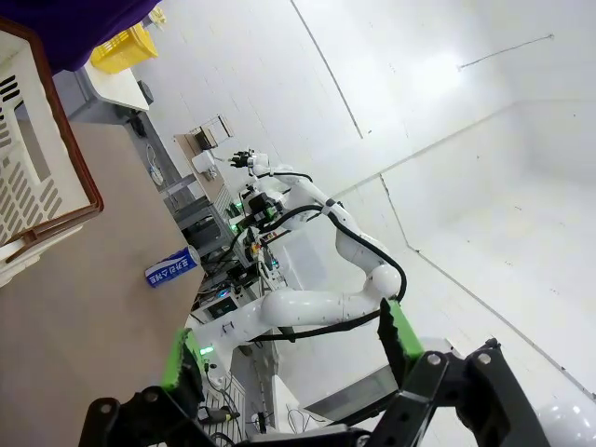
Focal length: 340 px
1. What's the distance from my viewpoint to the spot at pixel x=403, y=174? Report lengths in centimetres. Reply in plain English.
464 centimetres or so.
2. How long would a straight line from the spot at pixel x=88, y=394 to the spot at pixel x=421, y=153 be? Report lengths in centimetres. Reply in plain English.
Approximately 484 centimetres.
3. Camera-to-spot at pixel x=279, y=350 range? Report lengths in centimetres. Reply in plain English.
I'd estimate 440 centimetres.
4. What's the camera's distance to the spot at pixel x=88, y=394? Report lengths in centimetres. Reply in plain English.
Looks like 38 centimetres.
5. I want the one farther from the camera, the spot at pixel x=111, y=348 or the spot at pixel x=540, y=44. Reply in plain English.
The spot at pixel x=540, y=44, by depth.
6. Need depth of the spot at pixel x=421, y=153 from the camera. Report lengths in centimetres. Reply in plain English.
Close to 455 centimetres.
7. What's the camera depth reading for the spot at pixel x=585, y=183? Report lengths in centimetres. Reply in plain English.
Roughly 356 centimetres from the viewpoint.
